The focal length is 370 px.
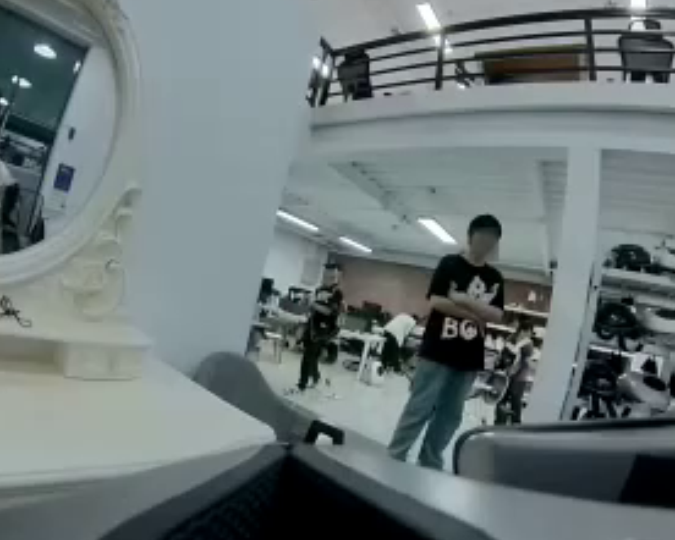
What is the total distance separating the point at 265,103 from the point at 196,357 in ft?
2.670

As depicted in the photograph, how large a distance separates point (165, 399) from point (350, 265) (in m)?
4.776

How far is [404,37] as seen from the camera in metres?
3.343

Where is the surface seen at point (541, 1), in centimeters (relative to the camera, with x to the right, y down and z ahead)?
(214.3, -271.3, 308.0)

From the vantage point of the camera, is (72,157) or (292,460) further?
(72,157)

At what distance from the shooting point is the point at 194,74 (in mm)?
842

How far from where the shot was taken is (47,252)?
0.594 m

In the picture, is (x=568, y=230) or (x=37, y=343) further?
(x=568, y=230)

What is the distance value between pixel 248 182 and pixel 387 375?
497.6cm

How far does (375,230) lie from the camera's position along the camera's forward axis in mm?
4894

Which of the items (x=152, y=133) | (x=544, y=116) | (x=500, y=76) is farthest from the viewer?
(x=500, y=76)

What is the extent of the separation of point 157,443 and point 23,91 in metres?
0.710

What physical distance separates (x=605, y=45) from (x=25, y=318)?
153.02 inches

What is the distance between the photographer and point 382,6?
392.0 centimetres

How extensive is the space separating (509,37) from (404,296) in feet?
11.656

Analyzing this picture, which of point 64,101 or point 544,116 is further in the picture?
point 544,116

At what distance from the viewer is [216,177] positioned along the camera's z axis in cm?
97.3

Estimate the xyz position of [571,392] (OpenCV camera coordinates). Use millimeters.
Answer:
(1543, 793, 2193)

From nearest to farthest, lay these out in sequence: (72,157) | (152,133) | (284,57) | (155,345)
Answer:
(72,157) → (152,133) → (155,345) → (284,57)

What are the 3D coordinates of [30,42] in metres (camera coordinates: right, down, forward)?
(-0.596, -0.460, 0.515)

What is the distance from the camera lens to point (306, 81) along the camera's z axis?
4.155 ft

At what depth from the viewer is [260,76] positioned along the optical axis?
1055 millimetres

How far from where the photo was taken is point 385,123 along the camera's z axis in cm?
327.1
